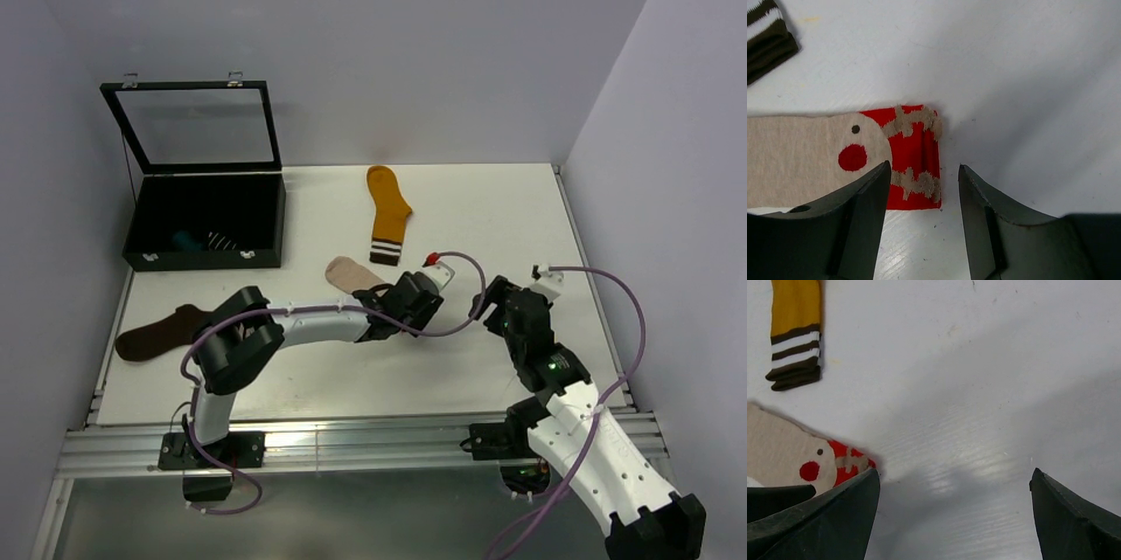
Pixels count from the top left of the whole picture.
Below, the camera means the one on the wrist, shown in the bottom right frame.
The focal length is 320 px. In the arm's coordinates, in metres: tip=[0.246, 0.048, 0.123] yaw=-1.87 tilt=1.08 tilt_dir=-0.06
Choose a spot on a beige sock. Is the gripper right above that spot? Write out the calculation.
Beige sock: pixel (765, 448)
Spot straight below the gripper: (1019, 483)
Offset right in the image ≈ -0.296 m
Offset up in the image ≈ 0.041 m
Image right, in the arm's axes = (cos(yaw), sin(yaw)) = (cos(-1.87), sin(-1.87)) = (-0.295, -0.956)
Image up, in the arm's axes = (-sin(yaw), cos(yaw)) = (0.956, -0.295)
Move = offset right × image right + offset up × image up = -0.296 × (-0.295, -0.956) + 0.041 × (0.956, -0.295) = (0.127, 0.271) m
Target = tip + move = (0.246, 0.048) + (0.127, 0.271) = (0.373, 0.319) m
Distance to move = √(0.127² + 0.271²) = 0.299 m
Lined up (within 0.02 m)? 0.299 ≥ 0.02, so no
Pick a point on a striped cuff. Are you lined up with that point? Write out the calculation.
Striped cuff: pixel (793, 360)
Spot straight below the gripper: (1019, 483)
Offset right in the image ≈ -0.257 m
Offset up in the image ≈ 0.141 m
Image right, in the arm's axes = (cos(yaw), sin(yaw)) = (cos(-1.87), sin(-1.87)) = (-0.295, -0.956)
Image up, in the arm's axes = (-sin(yaw), cos(yaw)) = (0.956, -0.295)
Move = offset right × image right + offset up × image up = -0.257 × (-0.295, -0.956) + 0.141 × (0.956, -0.295) = (0.211, 0.204) m
Target = tip + move = (0.246, 0.048) + (0.211, 0.204) = (0.457, 0.252) m
Distance to move = √(0.211² + 0.204²) = 0.293 m
Lined up (within 0.02 m)? 0.293 ≥ 0.02, so no
